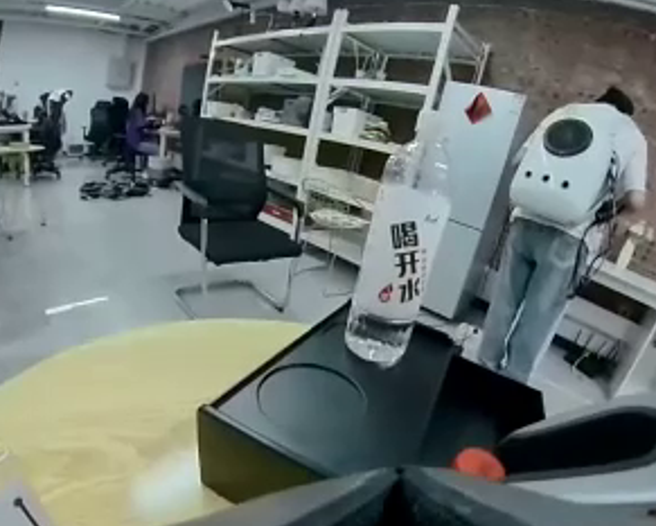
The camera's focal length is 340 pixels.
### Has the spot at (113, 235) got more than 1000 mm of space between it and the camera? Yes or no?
yes

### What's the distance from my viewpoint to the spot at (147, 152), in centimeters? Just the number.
454.5

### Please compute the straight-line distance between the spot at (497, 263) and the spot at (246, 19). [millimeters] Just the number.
4117

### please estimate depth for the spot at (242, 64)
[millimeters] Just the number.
3416

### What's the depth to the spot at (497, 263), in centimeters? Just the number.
235.1

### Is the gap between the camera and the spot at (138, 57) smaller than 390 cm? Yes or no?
no

